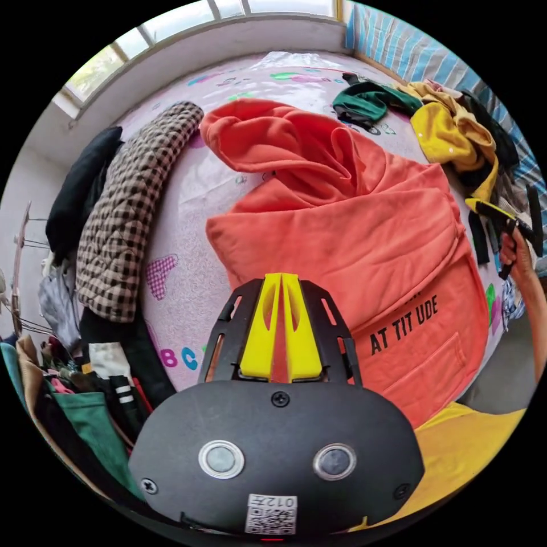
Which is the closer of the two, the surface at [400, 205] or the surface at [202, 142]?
the surface at [400, 205]
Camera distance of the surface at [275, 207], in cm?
21.8 cm
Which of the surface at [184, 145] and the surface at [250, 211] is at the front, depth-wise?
the surface at [250, 211]
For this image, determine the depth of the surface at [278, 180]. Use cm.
21.7 cm
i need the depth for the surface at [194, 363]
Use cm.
22.6 cm
